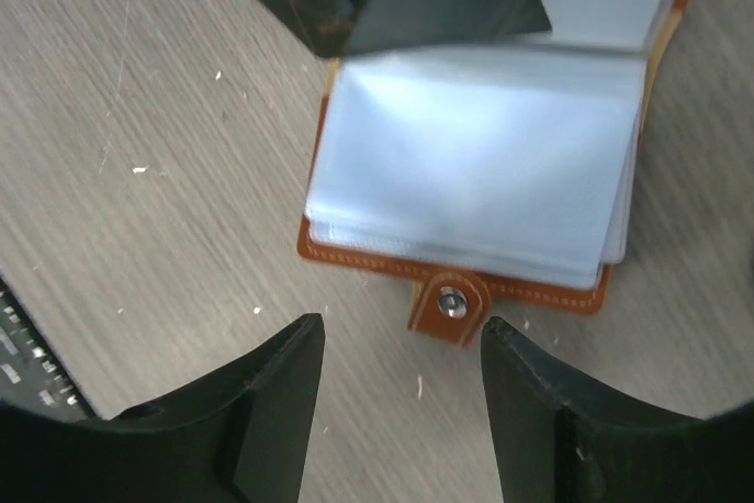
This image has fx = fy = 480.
Question: Do we move right or left to line up with the brown card holder at pixel 453,291?
Answer: Right

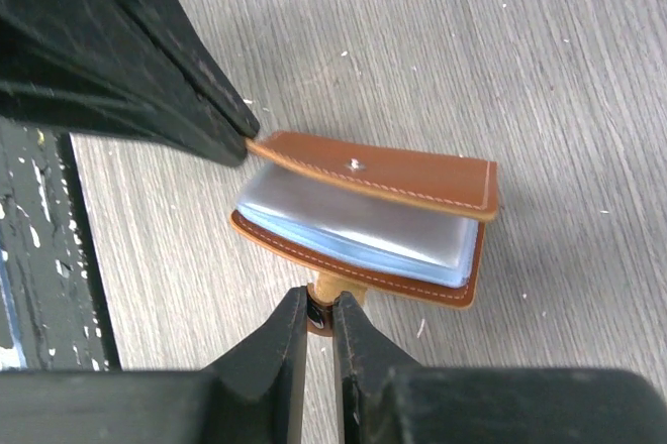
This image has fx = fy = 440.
Question: Do we move right or left to line up with the brown leather wallet at pixel 447,184?
Answer: Right

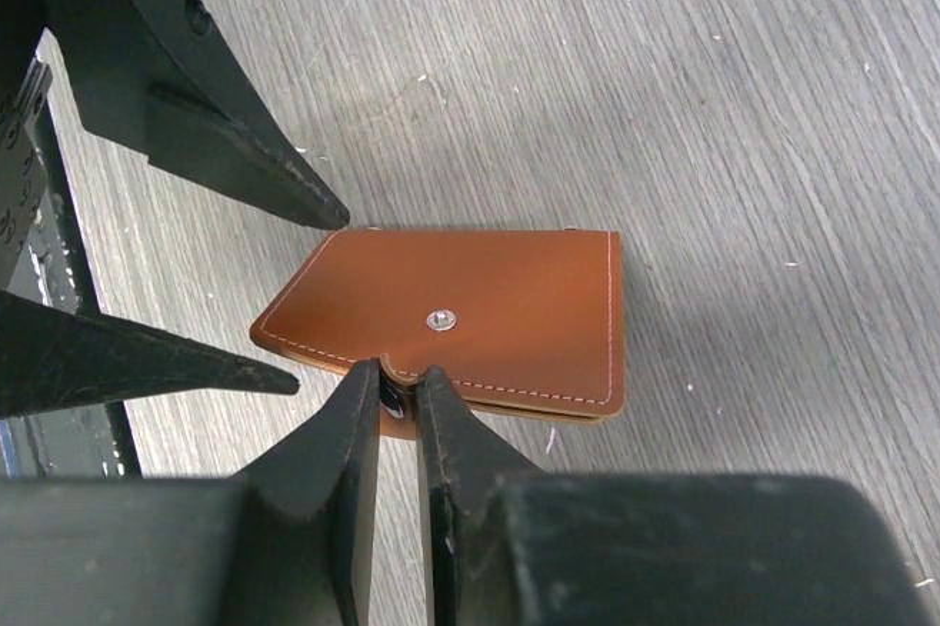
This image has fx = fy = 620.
Question: Do we move right or left to line up with the brown leather wallet at pixel 489,303?
Answer: Right

